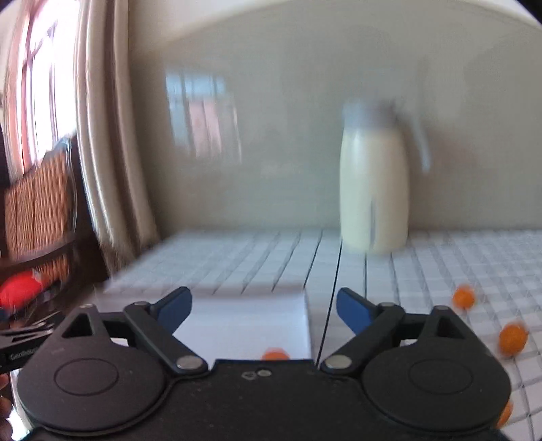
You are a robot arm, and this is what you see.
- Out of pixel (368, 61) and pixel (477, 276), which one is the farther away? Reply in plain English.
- Pixel (368, 61).
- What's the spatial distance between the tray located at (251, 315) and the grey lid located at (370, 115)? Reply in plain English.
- Estimated: 35.3 centimetres.
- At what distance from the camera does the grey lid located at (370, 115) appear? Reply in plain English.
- Roughly 35.3 centimetres.
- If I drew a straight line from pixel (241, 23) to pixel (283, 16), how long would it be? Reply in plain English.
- About 10.3 centimetres, straight-line.
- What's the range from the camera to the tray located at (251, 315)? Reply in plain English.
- Looks like 31.5 centimetres.
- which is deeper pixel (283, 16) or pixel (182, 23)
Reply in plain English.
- Pixel (182, 23) lies farther out.
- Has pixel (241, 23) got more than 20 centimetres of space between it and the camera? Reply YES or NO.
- YES.
